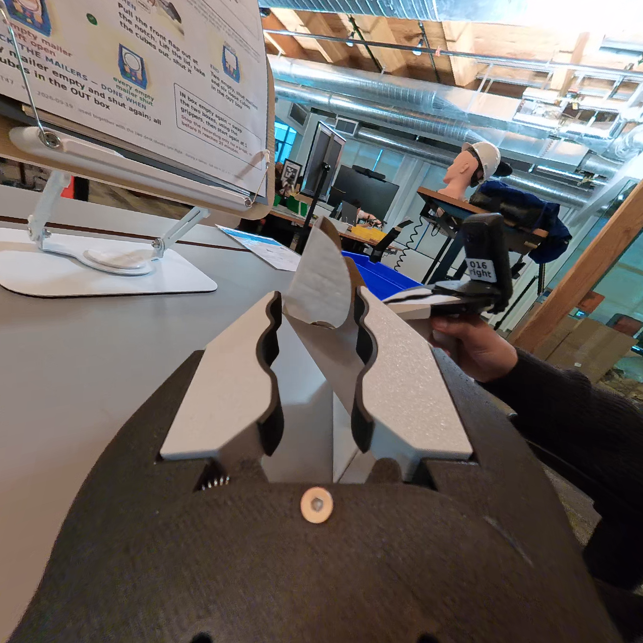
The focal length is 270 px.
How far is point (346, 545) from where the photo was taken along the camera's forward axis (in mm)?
45

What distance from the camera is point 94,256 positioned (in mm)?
336

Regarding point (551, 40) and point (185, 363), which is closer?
point (185, 363)

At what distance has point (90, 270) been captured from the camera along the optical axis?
320 millimetres

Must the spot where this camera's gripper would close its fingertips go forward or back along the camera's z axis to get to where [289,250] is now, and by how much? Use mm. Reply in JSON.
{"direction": "forward", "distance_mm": 751}

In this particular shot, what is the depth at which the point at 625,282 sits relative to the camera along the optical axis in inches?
166.79

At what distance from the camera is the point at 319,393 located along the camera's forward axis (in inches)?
11.69

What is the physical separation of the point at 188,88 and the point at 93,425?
32.7cm

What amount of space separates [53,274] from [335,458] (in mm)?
343

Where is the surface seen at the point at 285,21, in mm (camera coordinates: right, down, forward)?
(-595, -5000, 4503)

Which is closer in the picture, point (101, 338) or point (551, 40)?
point (101, 338)

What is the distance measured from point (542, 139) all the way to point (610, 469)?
5.36 metres

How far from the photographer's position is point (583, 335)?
3.38m

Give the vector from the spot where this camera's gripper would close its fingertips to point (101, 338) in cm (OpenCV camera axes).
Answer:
(-19.5, 3.0, 8.7)

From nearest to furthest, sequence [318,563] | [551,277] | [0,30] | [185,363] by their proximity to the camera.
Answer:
[318,563], [185,363], [0,30], [551,277]

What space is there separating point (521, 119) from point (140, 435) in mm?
5162

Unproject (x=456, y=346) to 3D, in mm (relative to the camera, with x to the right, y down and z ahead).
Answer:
(171, 32, 341)

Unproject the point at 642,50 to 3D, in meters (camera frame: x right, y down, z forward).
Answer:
(2.208, -1.869, 1.857)

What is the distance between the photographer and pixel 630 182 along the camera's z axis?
3.31 m

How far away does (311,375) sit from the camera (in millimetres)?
319

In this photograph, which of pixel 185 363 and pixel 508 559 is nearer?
pixel 508 559

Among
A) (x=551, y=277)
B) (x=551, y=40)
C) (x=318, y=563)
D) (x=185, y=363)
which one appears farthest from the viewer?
(x=551, y=277)

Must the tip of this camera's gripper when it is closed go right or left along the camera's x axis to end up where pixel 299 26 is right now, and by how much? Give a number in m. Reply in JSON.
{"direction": "left", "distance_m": 0.369}

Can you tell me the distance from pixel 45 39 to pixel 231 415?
0.31 m

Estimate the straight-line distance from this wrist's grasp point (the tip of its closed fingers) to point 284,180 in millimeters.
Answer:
4002

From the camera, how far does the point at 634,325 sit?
393.3 cm

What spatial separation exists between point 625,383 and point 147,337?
5015 millimetres
